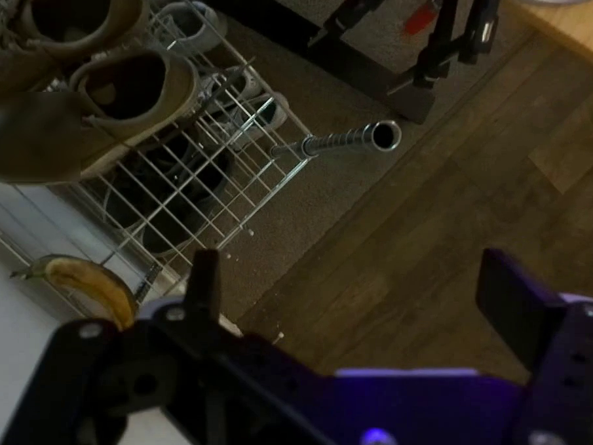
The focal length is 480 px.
Prompt: Tell me how far into the scene pixel (329, 398) sits, measured from the camera.
Response: Approximately 8.1 cm.

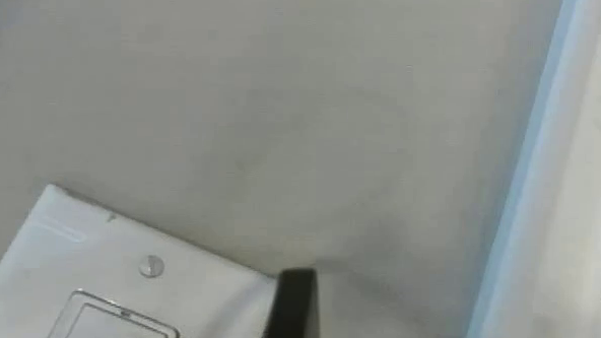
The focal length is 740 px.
Prompt: Tell me how far into the scene pixel (122, 57) sits, measured from the camera.
Response: Approximately 26.9 cm.

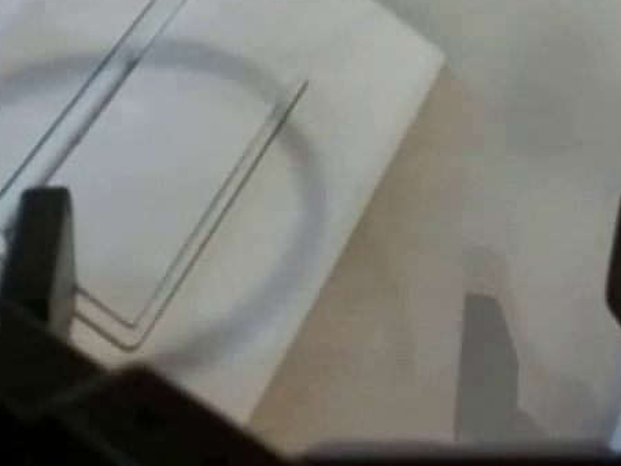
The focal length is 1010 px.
Prompt: Tell me how far into the scene pixel (303, 359) sits, measured from the camera.
Response: Approximately 18.7 cm.

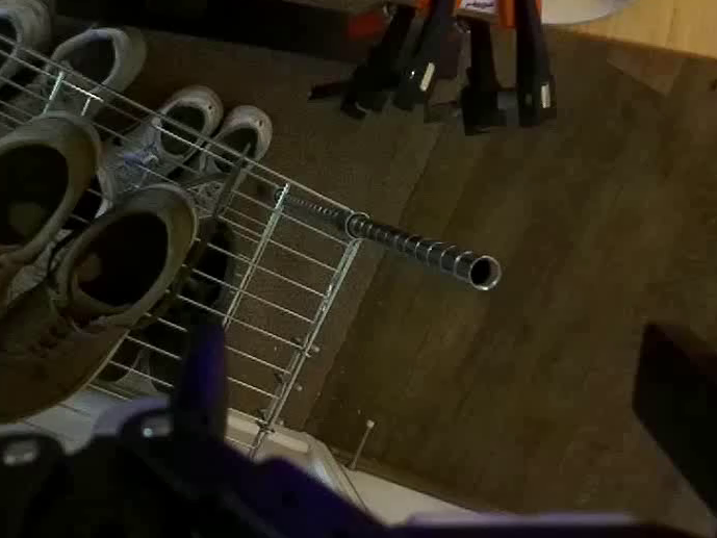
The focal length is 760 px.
Prompt: Tell me how far into the scene pixel (61, 53) sits, measured from the camera.
Response: Approximately 117.3 cm.

